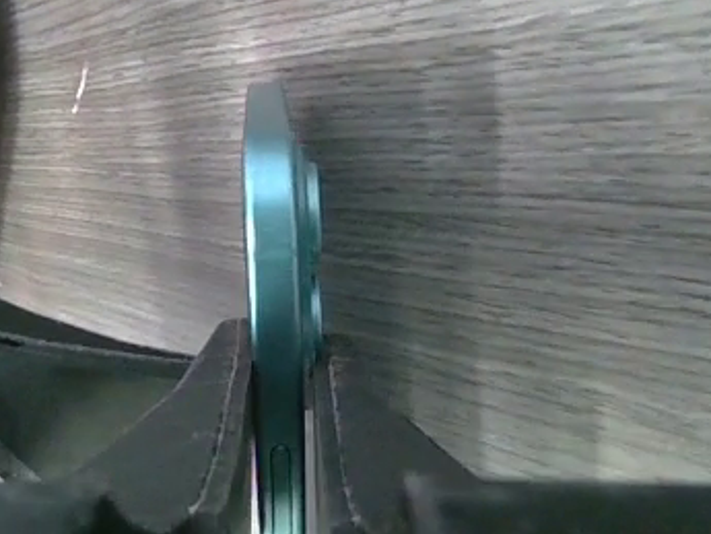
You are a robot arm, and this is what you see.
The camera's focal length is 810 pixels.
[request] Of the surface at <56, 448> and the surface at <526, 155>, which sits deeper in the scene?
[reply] the surface at <56, 448>
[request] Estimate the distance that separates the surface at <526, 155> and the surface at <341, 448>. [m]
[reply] ~0.067m
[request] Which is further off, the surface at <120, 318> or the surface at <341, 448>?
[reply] the surface at <120, 318>
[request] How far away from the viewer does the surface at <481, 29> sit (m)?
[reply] ~0.135m
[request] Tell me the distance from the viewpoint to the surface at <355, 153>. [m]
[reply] ~0.165m
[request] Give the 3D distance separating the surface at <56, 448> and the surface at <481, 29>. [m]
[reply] ~0.136m
